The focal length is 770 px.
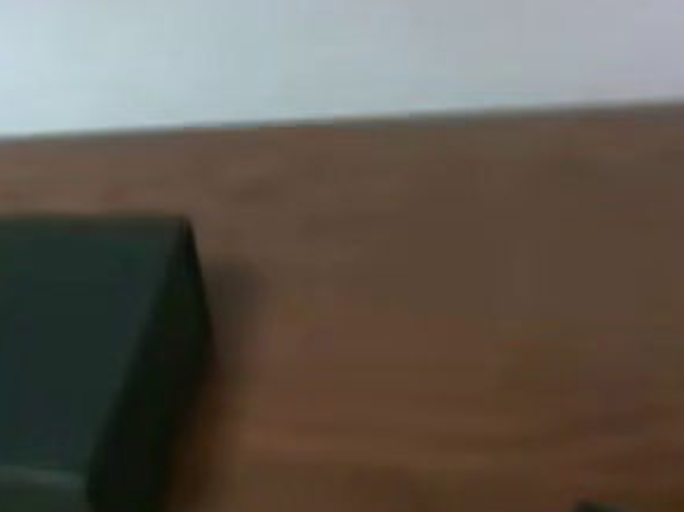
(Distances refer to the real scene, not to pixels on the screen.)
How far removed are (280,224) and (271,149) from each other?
10.4 cm

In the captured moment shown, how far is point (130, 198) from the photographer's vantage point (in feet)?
1.935

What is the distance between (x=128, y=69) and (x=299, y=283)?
0.294 m

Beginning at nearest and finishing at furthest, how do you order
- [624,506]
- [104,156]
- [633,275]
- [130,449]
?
[130,449]
[624,506]
[633,275]
[104,156]

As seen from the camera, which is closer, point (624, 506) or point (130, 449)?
point (130, 449)

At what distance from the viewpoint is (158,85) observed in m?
0.672

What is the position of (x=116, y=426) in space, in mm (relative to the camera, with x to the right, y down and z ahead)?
(-99, 75, 323)

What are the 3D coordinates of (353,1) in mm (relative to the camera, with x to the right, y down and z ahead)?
(6, -200, 620)

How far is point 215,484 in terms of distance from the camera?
383mm

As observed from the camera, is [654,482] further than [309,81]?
No

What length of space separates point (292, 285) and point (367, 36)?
242 millimetres

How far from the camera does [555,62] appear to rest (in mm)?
642

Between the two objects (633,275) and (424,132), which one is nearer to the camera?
(633,275)

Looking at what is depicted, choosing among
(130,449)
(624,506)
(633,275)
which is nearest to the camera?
(130,449)

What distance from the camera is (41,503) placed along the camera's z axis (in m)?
0.305

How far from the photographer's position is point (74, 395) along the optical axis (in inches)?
12.86

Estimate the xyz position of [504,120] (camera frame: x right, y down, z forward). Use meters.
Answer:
(0.122, -0.106, 0.643)

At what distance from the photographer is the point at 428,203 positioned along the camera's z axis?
1.851ft

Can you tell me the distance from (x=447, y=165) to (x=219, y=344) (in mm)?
237

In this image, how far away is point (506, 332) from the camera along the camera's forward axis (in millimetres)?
462

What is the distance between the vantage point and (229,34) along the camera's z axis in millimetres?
640

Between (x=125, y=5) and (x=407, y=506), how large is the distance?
1.544 feet

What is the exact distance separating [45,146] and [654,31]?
49.7 cm
